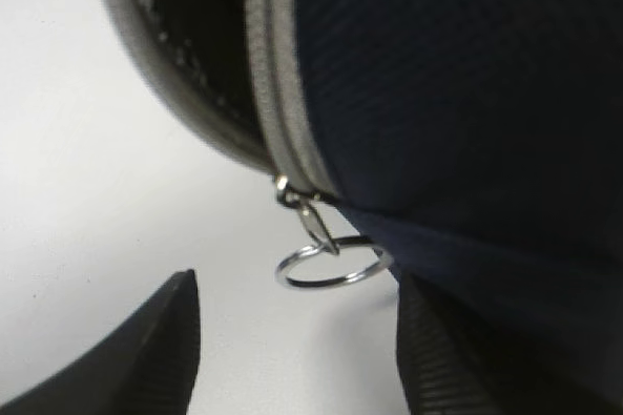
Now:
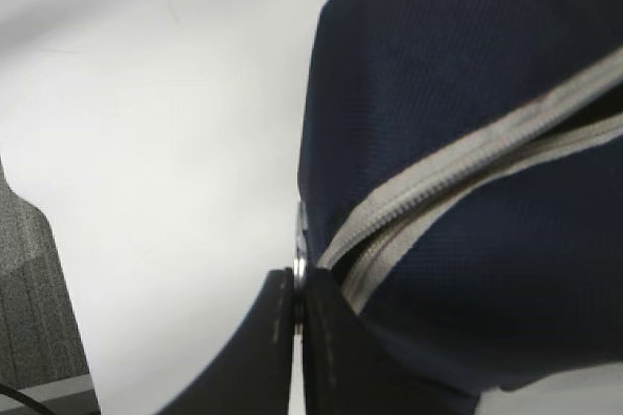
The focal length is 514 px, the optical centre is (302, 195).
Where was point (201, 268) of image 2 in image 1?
[163, 183]
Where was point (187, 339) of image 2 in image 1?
[143, 280]
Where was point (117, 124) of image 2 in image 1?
[56, 28]
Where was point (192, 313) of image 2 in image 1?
[151, 243]
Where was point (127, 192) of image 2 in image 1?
[66, 103]
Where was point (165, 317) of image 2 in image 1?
[112, 253]
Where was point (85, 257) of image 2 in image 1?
[8, 188]
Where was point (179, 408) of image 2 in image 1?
on the gripper
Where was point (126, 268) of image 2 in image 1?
[61, 195]
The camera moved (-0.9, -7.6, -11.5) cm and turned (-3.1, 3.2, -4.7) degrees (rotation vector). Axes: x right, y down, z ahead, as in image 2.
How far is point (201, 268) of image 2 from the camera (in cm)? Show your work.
In image 1: (163, 183)
Lens distortion: small
Corrected for the turn = (163, 183) rotated by (3.1, -3.2, 4.7) degrees = (134, 142)
Disparity in y = 142 - 268 = -126 px
Pixels from centre = 142 - 195 = -53 px
Depth = (focal length · move down - pixels from centre · move ahead) / disparity = (514 · (-7.6) - (-53) · (-11.5)) / (-126) = (-3906.4 - 609.5) / (-126) = -4515.9 / (-126) = 35.8 cm
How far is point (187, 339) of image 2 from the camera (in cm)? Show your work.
In image 1: (143, 280)
Lens distortion: small
Corrected for the turn = (143, 280) rotated by (3.1, -3.2, 4.7) degrees = (107, 238)
Disparity in y = 238 - 339 = -101 px
Pixels from centre = 238 - 195 = 43 px
Depth = (focal length · move down - pixels from centre · move ahead) / disparity = (514 · (-7.6) - 43 · (-11.5)) / (-101) = (-3906.4 - (-494.5)) / (-101) = -3411.9 / (-101) = 33.8 cm
